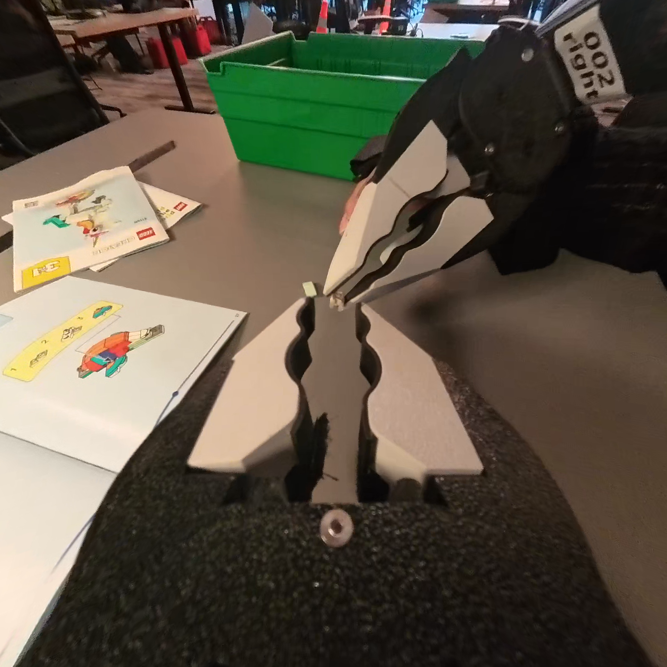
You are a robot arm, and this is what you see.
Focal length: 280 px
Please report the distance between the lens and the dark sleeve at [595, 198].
24.7 cm
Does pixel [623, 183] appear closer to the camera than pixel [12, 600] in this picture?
no
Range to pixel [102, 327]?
19.9 cm
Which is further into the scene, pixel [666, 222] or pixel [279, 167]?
pixel [279, 167]
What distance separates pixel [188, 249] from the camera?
26.9 cm
